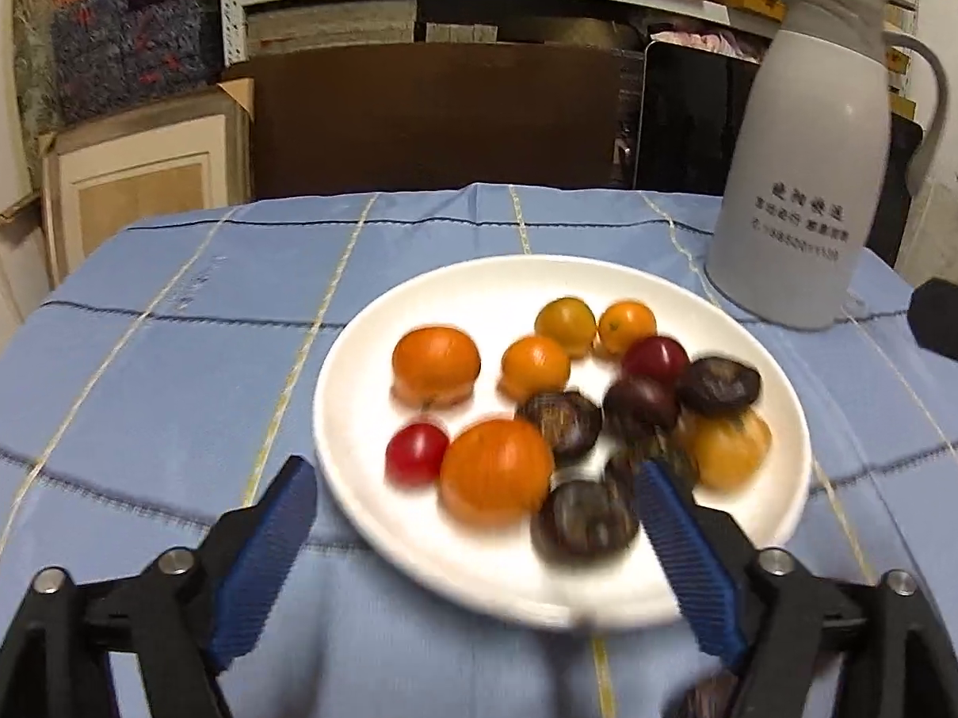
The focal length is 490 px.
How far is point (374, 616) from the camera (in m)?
0.172
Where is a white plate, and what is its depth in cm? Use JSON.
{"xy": [493, 299], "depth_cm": 32.6}
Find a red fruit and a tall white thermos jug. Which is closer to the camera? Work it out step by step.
Red fruit: pixel (414, 453), depth ≈ 20.5 cm
Tall white thermos jug: pixel (810, 157), depth ≈ 27.8 cm
Compare the depths: 20.5 < 27.8
Closer to the camera: red fruit
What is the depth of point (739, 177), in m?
0.344
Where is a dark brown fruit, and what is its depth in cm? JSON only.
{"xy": [718, 385], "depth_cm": 20.4}
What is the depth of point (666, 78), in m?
0.933
